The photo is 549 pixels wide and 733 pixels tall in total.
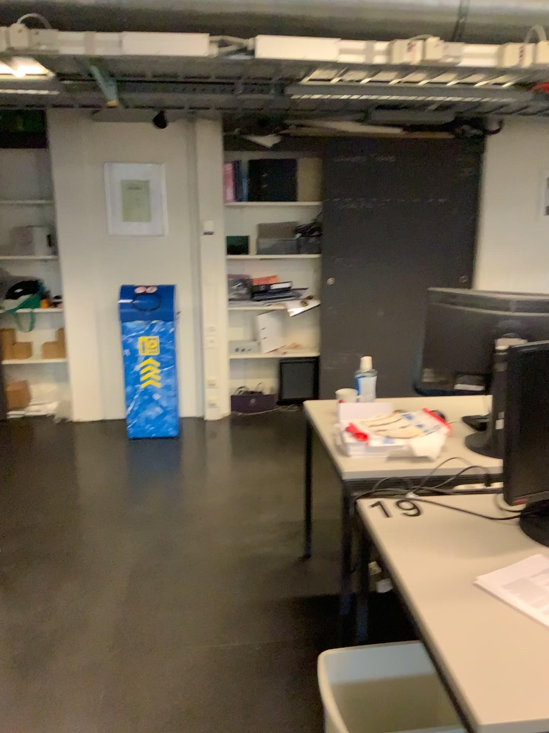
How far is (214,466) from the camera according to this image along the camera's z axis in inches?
152

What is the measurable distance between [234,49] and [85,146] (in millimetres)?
2199

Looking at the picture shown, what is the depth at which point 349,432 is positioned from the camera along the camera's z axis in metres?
2.12

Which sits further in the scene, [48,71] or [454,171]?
[454,171]

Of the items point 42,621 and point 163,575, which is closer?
point 42,621

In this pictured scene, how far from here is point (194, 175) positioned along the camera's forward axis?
4.39m

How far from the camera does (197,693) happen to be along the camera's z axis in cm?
198

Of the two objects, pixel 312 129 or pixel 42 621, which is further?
pixel 312 129

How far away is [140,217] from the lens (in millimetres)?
4480

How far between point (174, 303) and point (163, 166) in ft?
3.26

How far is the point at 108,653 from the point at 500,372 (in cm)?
165

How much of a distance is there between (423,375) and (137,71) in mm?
1943

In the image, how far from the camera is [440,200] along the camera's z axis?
475cm

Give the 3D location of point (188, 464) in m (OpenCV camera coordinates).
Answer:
(-0.56, 0.64, 3.90)

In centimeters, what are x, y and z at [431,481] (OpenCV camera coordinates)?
(48, 36, 188)

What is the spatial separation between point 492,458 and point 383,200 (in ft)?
10.2

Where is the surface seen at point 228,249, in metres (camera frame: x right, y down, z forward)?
(-0.37, -0.92, 4.86)

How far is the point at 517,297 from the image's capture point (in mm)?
2080

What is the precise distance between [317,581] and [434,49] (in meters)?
2.31

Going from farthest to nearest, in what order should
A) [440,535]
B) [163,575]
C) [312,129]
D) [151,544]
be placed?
[312,129] → [151,544] → [163,575] → [440,535]

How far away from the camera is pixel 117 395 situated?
481cm

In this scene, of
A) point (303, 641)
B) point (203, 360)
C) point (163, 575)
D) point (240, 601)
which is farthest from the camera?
point (203, 360)

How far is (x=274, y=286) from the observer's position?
4.83 m
